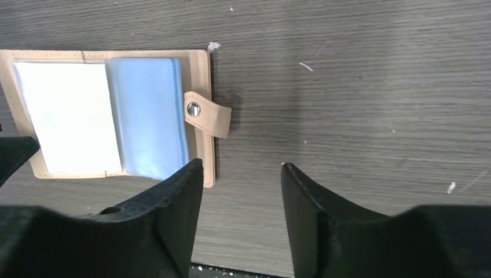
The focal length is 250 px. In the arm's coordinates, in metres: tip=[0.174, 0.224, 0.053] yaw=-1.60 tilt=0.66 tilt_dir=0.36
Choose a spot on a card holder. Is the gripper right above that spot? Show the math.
Card holder: pixel (206, 125)
Spot straight below the gripper: (258, 148)
Error right in the image ≈ -0.030 m
Error up in the image ≈ 0.020 m
Image right, in the arm's axes = (cos(yaw), sin(yaw)) = (cos(-1.60), sin(-1.60)) = (-0.029, -1.000)
Image up, in the arm's axes = (-sin(yaw), cos(yaw)) = (1.000, -0.029)
Move = error right × image right + error up × image up = -0.030 × (-0.029, -1.000) + 0.020 × (1.000, -0.029) = (0.021, 0.029) m
Goal = tip + move = (0.174, 0.224) + (0.021, 0.029) = (0.195, 0.253) m
Distance to move = √(0.021² + 0.029²) = 0.036 m
Lined up (within 0.02 m)? 0.036 ≥ 0.02, so no
